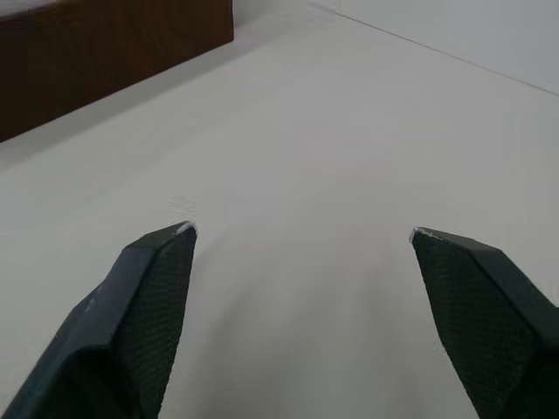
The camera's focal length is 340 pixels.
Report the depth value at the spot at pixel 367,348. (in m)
0.103 meters.
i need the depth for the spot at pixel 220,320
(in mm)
108 millimeters.
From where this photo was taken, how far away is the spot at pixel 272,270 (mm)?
122 millimeters.
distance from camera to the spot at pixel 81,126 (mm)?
172 millimeters.
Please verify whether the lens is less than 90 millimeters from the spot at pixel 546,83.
No.
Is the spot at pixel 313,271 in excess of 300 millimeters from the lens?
No.
